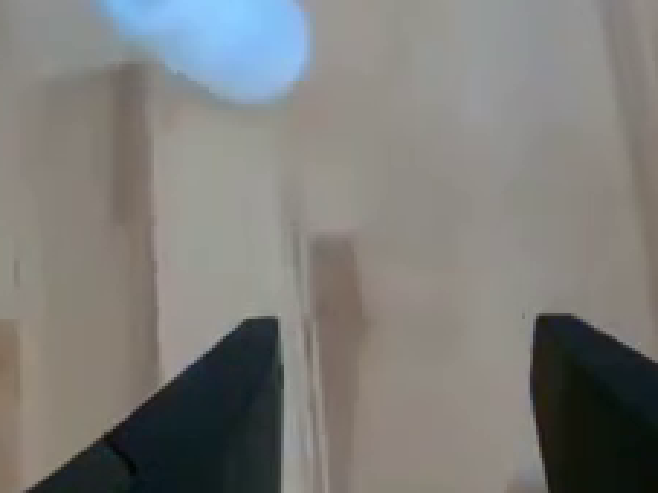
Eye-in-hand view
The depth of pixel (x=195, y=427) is 7.7 cm.
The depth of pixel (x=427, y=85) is 23.6 cm.
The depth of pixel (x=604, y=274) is 21.9 cm.
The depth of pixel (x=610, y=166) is 22.0 cm.
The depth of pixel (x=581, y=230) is 22.1 cm.
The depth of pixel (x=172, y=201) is 25.5 cm.
